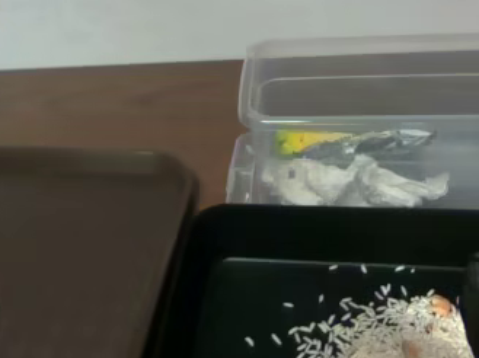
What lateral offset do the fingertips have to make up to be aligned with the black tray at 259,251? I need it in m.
Right: 0.026 metres

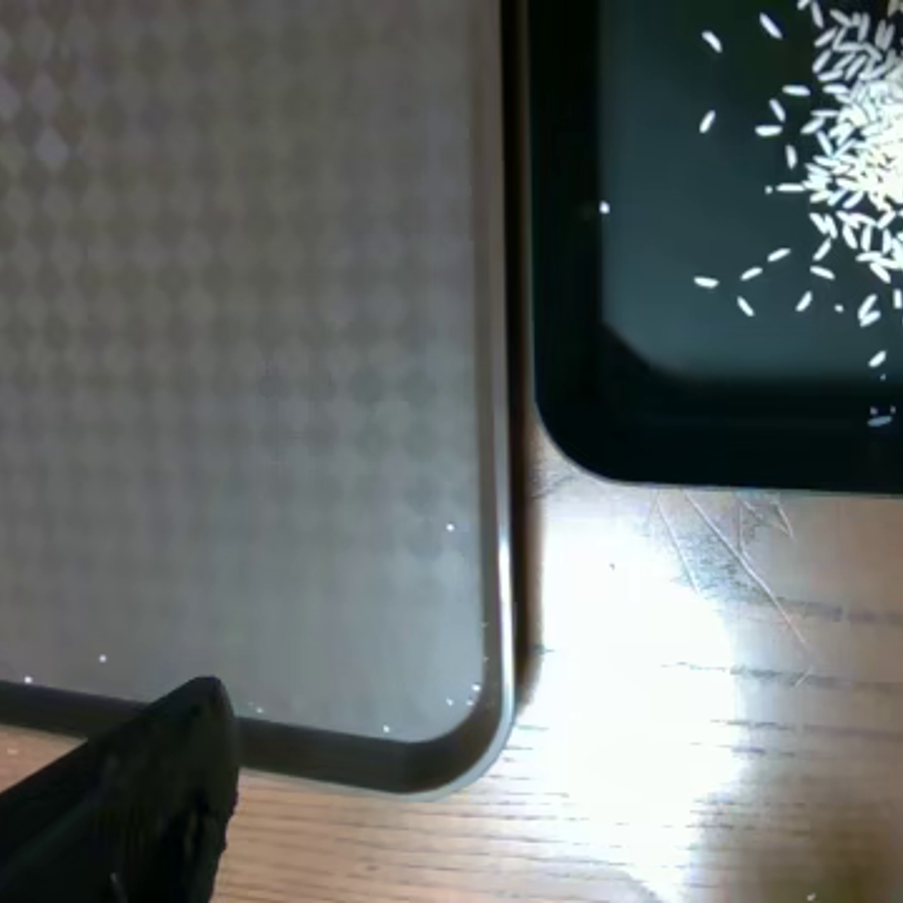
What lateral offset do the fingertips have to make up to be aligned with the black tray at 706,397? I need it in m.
Right: 0.041 metres

